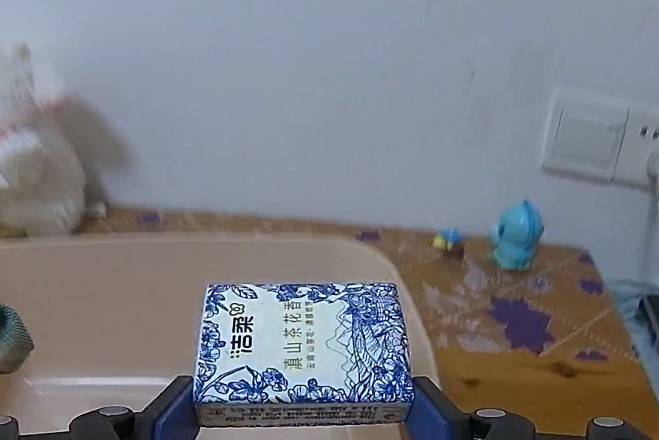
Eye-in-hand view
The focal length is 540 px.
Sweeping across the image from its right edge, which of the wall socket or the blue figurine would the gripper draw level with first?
the wall socket
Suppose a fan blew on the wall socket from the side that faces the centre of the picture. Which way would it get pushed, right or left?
right
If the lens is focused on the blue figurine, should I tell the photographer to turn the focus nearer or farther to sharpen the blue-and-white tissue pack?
nearer
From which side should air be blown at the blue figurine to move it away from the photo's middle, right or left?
left
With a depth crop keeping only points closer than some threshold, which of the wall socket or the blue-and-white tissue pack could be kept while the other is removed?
the blue-and-white tissue pack
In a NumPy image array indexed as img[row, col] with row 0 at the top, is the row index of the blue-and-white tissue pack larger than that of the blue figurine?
yes
